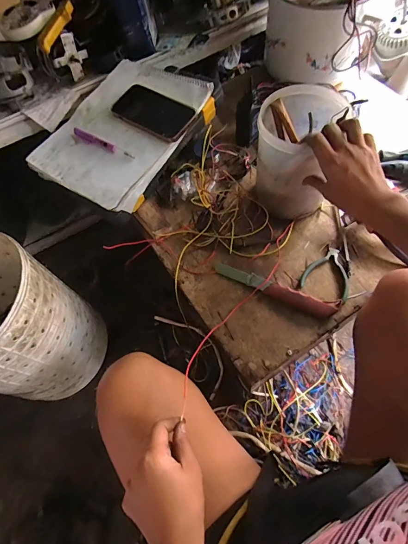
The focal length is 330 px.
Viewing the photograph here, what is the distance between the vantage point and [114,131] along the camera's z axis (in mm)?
616

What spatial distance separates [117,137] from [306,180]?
348 millimetres

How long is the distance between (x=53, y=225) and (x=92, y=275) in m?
0.213

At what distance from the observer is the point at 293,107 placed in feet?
1.850

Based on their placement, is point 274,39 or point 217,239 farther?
point 274,39

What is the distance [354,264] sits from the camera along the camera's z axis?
571 millimetres

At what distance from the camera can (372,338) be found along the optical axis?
508 mm

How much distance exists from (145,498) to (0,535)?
0.624 m

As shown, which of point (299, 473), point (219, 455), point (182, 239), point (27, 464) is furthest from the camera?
point (27, 464)

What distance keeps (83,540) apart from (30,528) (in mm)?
107

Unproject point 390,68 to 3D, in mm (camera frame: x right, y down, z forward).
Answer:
(472, -515, 841)

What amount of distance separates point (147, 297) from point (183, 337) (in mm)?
158

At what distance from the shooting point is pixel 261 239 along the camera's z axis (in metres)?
0.610

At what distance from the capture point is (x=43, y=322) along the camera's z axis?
22.52 inches

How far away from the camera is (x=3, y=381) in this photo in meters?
0.574

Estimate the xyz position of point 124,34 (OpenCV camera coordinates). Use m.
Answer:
(-0.169, -0.501, 0.702)

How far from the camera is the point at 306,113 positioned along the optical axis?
1.824 ft

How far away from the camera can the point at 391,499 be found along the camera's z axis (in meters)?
0.247

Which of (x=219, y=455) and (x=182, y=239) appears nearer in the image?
(x=219, y=455)

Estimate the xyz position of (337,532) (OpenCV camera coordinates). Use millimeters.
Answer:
(99, 192, 246)

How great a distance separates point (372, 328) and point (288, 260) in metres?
0.171

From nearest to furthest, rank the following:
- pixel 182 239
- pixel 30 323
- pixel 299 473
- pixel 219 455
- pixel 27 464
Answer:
pixel 219 455, pixel 30 323, pixel 182 239, pixel 299 473, pixel 27 464

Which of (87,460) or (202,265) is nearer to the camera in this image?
(202,265)
